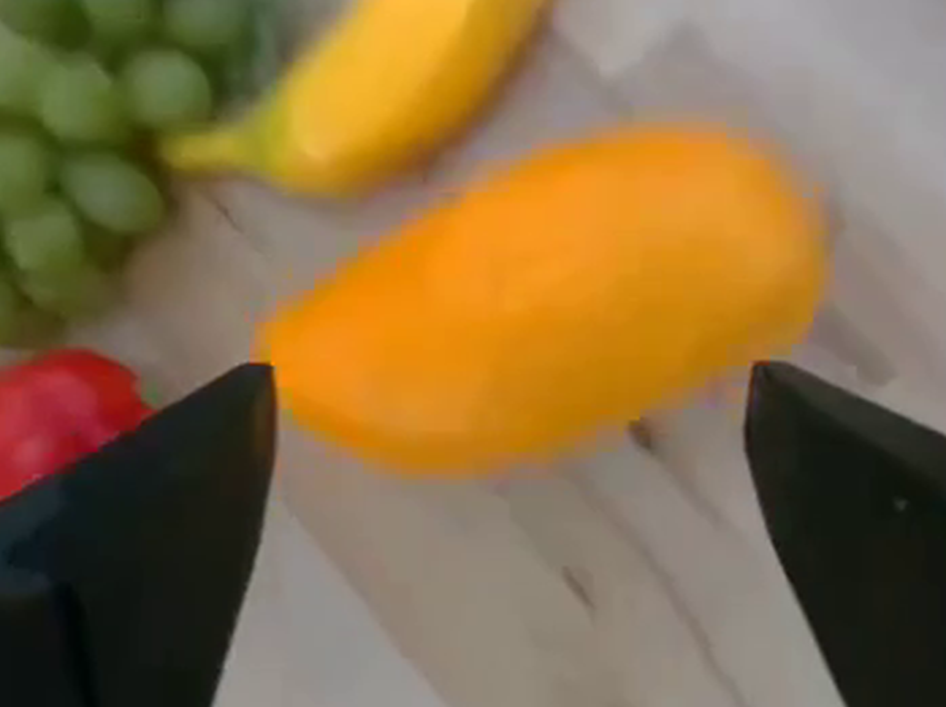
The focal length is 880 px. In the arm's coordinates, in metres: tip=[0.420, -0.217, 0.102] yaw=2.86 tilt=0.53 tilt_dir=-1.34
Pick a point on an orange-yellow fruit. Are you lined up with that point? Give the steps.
Orange-yellow fruit: at (613, 274)
Where the gripper would land: (569, 380)
Gap right in the image ≈ 0.009 m
Gap up in the image ≈ 0.019 m
Image right, in the arm's axes = (cos(yaw), sin(yaw)) = (cos(2.86), sin(2.86)) = (-0.961, 0.278)
Image up, in the arm's axes = (-sin(yaw), cos(yaw)) = (-0.278, -0.961)
Move = gap right × image right + gap up × image up = 0.009 × (-0.961, 0.278) + 0.019 × (-0.278, -0.961) = (-0.014, -0.016) m
Goal = tip + move = (0.420, -0.217) + (-0.014, -0.016) = (0.406, -0.233) m
Distance to move = √((-0.014)² + (-0.016)²) = 0.021 m
Lined up (within 0.02 m)? 0.021 ≥ 0.02, so no
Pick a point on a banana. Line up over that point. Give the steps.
Banana: at (383, 88)
Where the gripper would land: (569, 380)
Gap right in the image ≈ -0.042 m
Gap up in the image ≈ 0.063 m
Image right, in the arm's axes = (cos(yaw), sin(yaw)) = (cos(2.86), sin(2.86)) = (-0.961, 0.278)
Image up, in the arm's axes = (-sin(yaw), cos(yaw)) = (-0.278, -0.961)
Move = gap right × image right + gap up × image up = -0.042 × (-0.961, 0.278) + 0.063 × (-0.278, -0.961) = (0.023, -0.072) m
Goal = tip + move = (0.420, -0.217) + (0.023, -0.072) = (0.443, -0.289) m
Distance to move = √(0.023² + (-0.072)²) = 0.076 m
Lined up already (within 0.02 m)? 0.076 ≥ 0.02, so no
